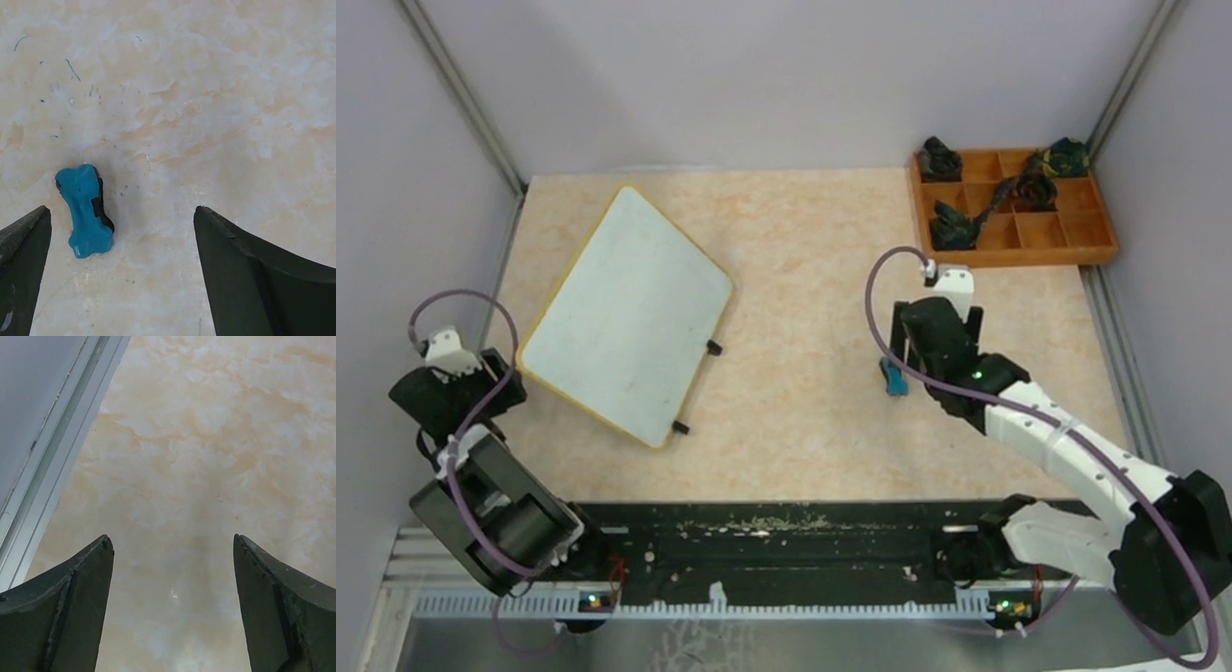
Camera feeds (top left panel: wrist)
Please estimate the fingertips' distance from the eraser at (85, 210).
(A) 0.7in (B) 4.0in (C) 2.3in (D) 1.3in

B

